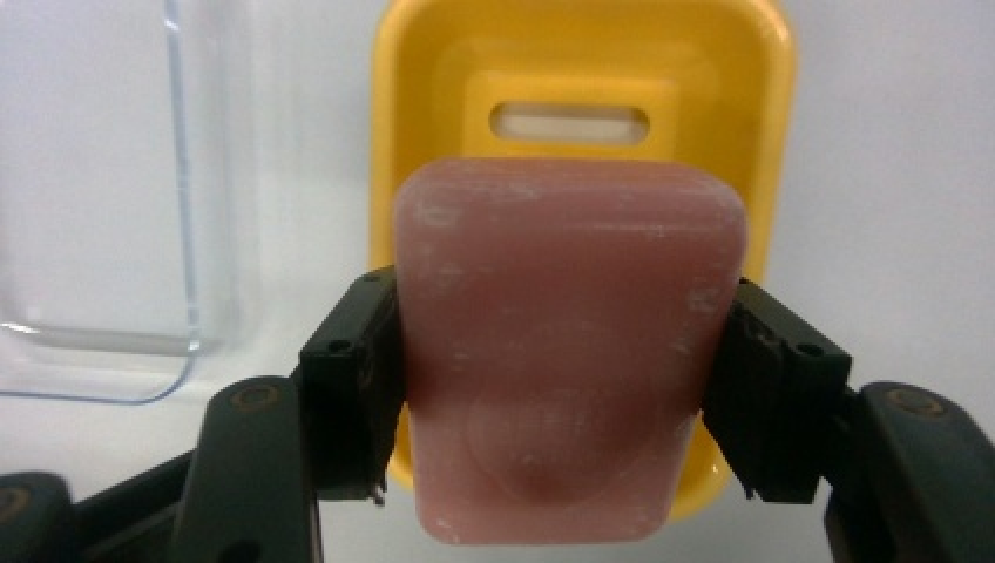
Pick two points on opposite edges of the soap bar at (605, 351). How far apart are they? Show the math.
Physical size: about 4.4 cm
Edge pixels: (407, 351), (714, 351)
Size in pixels = 714 - 407 = 307 px
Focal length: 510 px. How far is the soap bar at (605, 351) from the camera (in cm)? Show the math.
Distance = focal length * physical size / size in pixels = 510 * 4.4 / 307 = 7.3 cm
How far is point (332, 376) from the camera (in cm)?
6.5
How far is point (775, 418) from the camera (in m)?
0.065
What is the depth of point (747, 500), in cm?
16.5
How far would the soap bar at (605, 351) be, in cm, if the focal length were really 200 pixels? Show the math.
Distance = focal length * physical size / size in pixels = 200 * 4.4 / 307 = 2.9 cm
